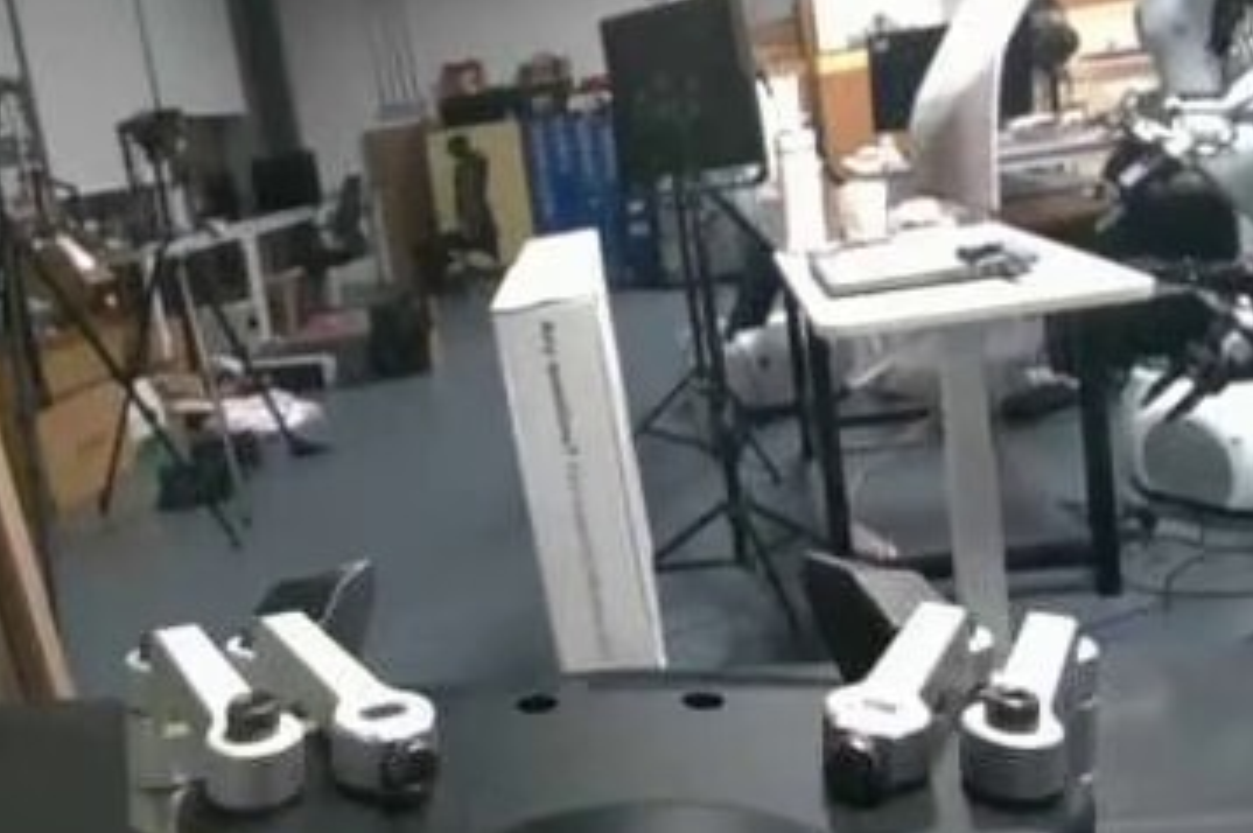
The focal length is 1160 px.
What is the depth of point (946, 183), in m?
2.454
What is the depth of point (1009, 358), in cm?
389.6
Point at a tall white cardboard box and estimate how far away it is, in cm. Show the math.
Pixel: (575, 467)
Opposite edges: (521, 465), (631, 446)
Size in pixels = sqrt((631 - 521)^2 + (465 - 446)^2) = 112 px
Real size: about 12.0 cm
Depth = focal length * real size / size in pixels = 1160 * 12.0 / 112 = 124.3 cm
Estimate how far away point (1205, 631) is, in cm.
204.6
